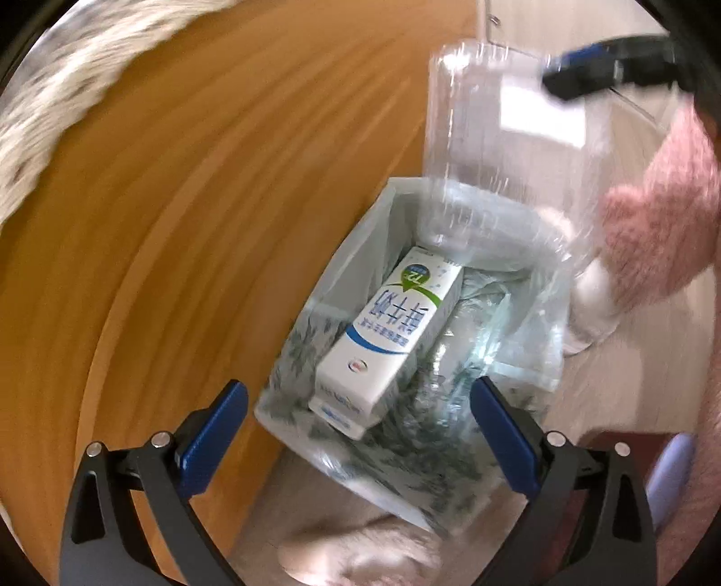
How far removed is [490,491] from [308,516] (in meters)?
0.286

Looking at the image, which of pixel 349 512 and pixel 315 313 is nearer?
pixel 315 313

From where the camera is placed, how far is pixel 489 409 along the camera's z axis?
8.6 cm

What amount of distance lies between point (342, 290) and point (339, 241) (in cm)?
3.6

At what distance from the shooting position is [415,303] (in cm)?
27.6

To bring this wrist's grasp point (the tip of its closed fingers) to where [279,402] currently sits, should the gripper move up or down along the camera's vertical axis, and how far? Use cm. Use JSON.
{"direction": "down", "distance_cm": 3.8}

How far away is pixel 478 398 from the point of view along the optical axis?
0.096 meters

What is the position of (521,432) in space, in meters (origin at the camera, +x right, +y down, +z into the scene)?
(0.050, 0.039, 0.067)

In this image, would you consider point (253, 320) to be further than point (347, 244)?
No

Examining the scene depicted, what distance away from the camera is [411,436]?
30.1 centimetres

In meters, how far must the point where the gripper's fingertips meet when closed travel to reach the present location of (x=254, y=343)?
0.061

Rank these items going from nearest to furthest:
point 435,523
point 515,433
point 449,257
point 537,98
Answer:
point 515,433 → point 537,98 → point 435,523 → point 449,257

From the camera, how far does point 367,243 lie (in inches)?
8.24

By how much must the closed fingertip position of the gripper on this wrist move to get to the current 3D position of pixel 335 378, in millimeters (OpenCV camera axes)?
(-19, 34, 118)

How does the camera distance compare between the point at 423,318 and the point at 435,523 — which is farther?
the point at 423,318

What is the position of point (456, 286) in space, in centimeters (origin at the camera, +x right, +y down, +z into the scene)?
(11.1, -2.0, 29.6)

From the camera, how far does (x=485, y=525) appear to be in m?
0.271

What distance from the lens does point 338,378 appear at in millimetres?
250

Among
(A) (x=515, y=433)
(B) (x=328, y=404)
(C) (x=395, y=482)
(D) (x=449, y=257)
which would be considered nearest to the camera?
(A) (x=515, y=433)

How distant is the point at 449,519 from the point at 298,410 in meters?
0.149

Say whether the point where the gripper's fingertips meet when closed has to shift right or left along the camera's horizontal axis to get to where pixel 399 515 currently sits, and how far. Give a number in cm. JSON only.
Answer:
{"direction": "right", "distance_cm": 3.0}

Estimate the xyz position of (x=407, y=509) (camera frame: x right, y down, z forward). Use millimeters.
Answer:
(35, 145, 154)

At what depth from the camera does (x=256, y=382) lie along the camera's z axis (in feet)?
0.537

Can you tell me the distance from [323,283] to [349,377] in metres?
0.104

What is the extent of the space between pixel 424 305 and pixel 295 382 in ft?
0.485

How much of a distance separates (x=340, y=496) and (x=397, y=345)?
25.3 cm

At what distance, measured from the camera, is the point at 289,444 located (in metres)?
0.184
